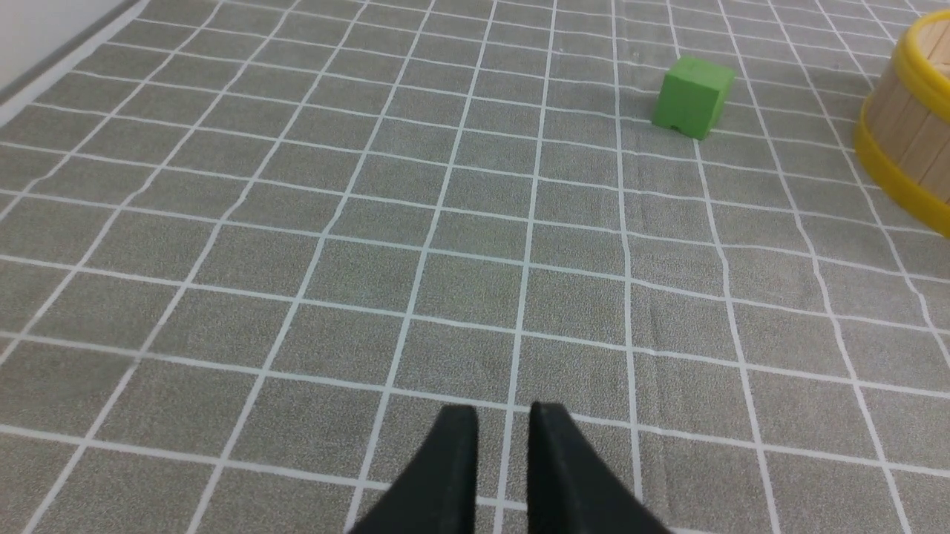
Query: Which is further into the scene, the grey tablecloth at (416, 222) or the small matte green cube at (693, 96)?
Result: small matte green cube
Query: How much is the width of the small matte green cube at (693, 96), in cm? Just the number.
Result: 3.9
